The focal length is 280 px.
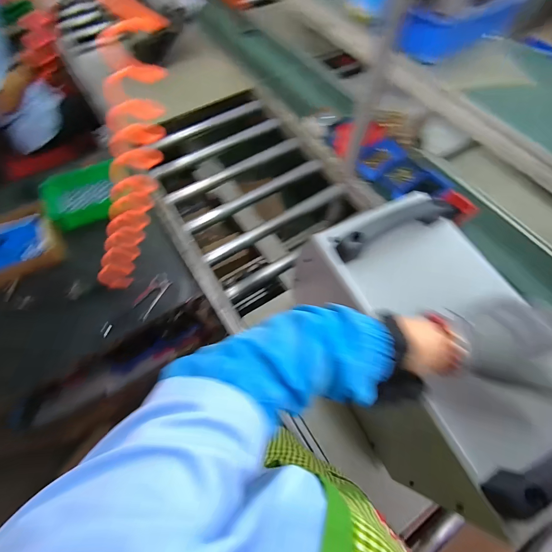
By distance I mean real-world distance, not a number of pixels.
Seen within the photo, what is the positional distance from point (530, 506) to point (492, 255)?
2.916 feet

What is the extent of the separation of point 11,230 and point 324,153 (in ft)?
3.463

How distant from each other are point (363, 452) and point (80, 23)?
189.7 centimetres

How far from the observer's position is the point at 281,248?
121.0 cm

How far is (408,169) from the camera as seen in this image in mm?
1048

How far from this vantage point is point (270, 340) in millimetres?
268

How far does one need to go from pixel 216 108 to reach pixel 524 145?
1110mm

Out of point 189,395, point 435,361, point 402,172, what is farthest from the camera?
point 402,172

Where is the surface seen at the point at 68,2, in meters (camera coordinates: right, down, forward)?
(-0.805, -1.064, 1.100)

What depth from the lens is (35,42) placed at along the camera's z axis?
110.1 cm

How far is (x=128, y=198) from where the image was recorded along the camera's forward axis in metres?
0.660

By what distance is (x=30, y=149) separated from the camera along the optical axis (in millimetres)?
1509

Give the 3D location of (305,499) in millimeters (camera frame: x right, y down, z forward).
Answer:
(23, 172, 218)

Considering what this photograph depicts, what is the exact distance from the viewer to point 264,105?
1278 millimetres

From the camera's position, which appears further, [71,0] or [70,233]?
[71,0]

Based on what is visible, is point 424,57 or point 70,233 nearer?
point 424,57

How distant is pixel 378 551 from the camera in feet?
0.669

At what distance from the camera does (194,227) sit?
37.64 inches

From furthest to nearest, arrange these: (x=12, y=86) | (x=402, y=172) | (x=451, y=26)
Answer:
(x=12, y=86)
(x=402, y=172)
(x=451, y=26)

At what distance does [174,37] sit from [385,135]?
117.7 centimetres

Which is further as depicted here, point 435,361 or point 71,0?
point 71,0

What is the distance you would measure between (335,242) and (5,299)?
92.9 cm

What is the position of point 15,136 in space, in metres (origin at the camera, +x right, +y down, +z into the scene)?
(-1.275, -0.683, 1.383)
